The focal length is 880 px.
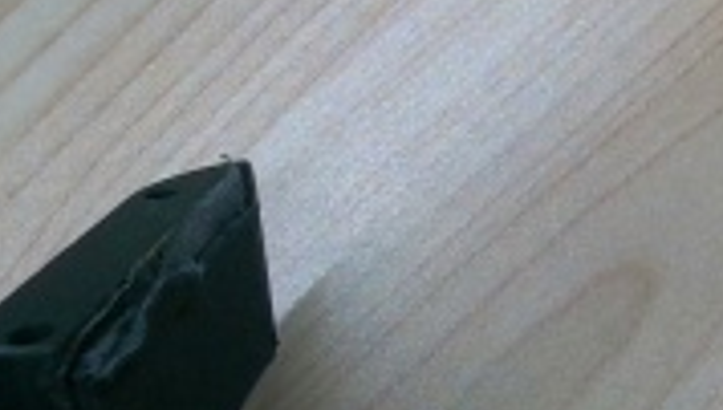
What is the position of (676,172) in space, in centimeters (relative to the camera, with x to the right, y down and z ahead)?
(3.9, -0.4, 10.4)

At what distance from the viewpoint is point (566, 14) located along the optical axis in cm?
11.8

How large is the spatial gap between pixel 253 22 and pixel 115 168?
2.7cm

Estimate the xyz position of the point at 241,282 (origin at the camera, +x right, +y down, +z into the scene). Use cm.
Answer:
(-1.1, 0.7, 8.9)

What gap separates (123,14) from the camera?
130 millimetres

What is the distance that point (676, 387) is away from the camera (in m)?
0.092

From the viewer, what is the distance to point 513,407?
3.74 inches

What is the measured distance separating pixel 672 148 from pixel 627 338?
0.026 metres

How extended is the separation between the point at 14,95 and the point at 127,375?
0.069 meters

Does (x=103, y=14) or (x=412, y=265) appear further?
(x=103, y=14)

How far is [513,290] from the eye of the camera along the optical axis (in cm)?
10.1

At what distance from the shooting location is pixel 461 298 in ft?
0.335

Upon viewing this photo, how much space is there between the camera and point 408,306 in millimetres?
103

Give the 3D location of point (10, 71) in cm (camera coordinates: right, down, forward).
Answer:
(-4.5, -1.7, 12.9)

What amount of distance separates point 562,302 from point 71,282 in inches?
2.03

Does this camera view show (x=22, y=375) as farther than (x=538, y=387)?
No

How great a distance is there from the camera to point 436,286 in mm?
103

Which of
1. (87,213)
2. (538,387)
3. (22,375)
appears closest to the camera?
(22,375)

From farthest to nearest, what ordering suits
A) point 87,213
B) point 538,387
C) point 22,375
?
point 87,213
point 538,387
point 22,375

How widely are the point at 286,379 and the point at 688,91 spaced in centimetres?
6.1

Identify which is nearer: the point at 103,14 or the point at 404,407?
the point at 404,407

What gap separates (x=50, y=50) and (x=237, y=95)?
0.027m

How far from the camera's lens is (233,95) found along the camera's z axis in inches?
4.76
